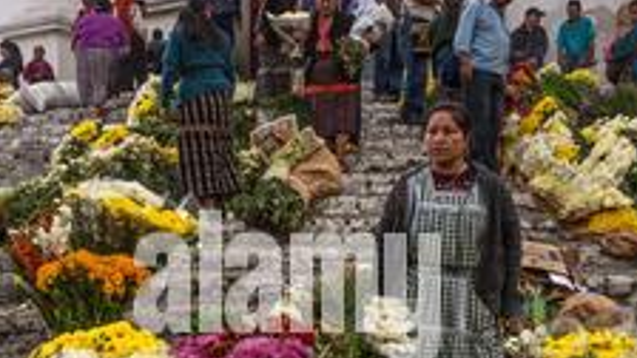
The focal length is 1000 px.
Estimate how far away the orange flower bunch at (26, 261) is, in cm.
575.8
